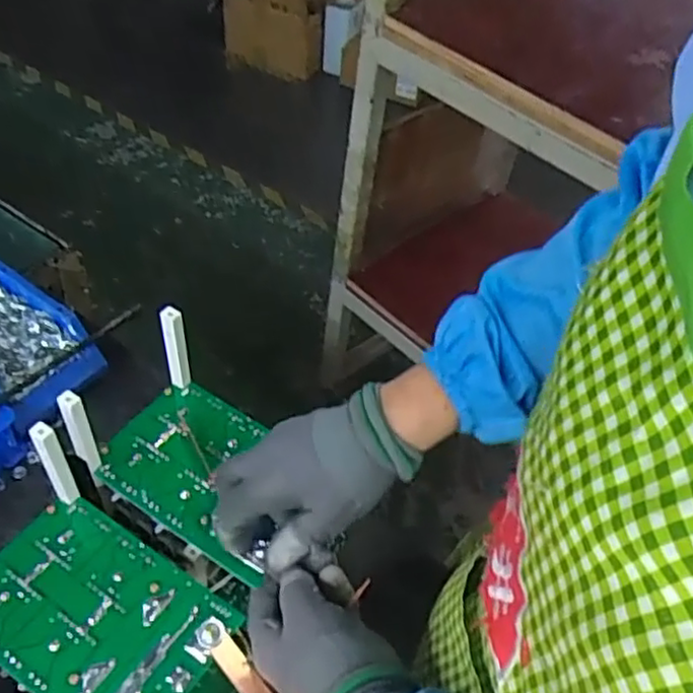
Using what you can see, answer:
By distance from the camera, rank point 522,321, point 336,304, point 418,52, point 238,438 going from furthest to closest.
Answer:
point 336,304 → point 418,52 → point 238,438 → point 522,321

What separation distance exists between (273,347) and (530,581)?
139.8cm

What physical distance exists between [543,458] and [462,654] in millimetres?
202

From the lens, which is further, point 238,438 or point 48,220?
point 48,220

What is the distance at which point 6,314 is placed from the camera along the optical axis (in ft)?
2.285

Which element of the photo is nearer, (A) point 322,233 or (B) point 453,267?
(B) point 453,267

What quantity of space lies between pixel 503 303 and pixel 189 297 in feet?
5.093

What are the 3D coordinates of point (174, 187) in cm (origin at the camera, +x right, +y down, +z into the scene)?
(-50.7, -46.7, 201.5)

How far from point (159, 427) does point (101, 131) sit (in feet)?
6.358

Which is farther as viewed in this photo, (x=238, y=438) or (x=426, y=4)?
(x=426, y=4)

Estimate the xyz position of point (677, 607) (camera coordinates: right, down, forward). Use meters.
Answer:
(0.086, 0.068, 0.180)

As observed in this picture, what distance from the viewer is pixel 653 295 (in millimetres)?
216

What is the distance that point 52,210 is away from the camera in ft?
6.207

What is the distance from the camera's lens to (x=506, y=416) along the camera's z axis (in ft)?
1.332

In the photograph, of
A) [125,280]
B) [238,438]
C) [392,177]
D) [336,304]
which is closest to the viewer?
[238,438]

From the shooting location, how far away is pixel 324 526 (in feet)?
1.439

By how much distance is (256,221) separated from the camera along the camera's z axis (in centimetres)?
198.8

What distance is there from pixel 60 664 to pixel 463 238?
1.168 meters

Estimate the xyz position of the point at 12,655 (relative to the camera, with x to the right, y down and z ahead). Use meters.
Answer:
(-0.209, 0.193, 0.417)

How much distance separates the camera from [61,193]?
1937 millimetres

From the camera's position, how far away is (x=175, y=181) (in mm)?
2036

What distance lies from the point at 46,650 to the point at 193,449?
16.8 cm

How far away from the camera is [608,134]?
2.649ft
